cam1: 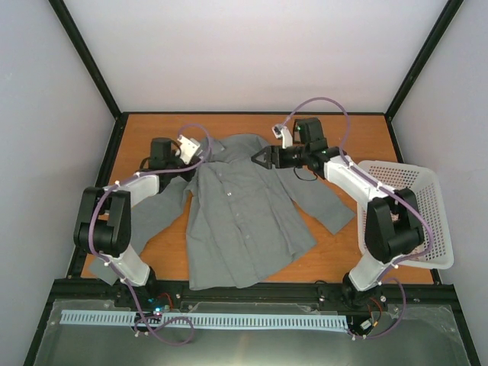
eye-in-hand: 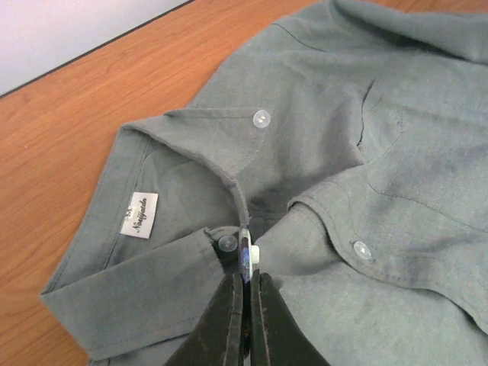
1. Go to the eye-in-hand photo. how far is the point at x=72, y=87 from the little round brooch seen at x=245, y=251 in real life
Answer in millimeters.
Approximately 285 millimetres.
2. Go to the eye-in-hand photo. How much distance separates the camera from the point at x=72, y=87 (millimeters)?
It's about 295 millimetres away.
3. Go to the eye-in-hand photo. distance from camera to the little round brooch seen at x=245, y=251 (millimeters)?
I'd say 98 millimetres.
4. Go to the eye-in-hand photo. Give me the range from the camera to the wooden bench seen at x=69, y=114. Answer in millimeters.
It's roughly 277 millimetres from the lens.
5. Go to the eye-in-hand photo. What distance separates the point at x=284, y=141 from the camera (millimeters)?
I'd say 235 millimetres.
